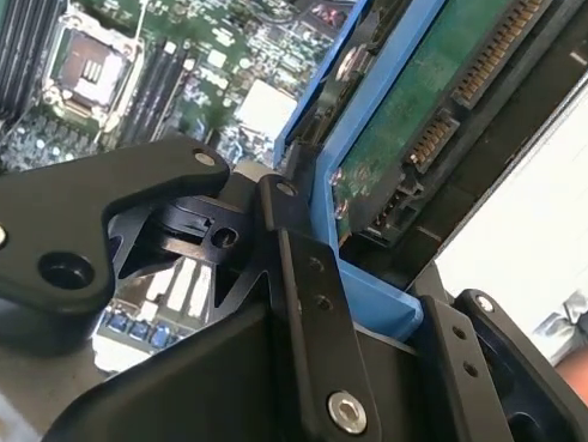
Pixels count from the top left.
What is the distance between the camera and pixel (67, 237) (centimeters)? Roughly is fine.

Approx. 7 centimeters.

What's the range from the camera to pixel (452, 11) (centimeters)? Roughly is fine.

Approx. 11 centimeters.

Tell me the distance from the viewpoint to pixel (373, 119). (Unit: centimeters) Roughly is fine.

Approx. 13 centimeters.

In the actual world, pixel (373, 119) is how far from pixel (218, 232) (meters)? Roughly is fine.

Approx. 0.05 meters.

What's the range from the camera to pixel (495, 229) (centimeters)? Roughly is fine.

Approx. 55 centimeters.

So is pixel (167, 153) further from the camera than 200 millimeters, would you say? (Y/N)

N.

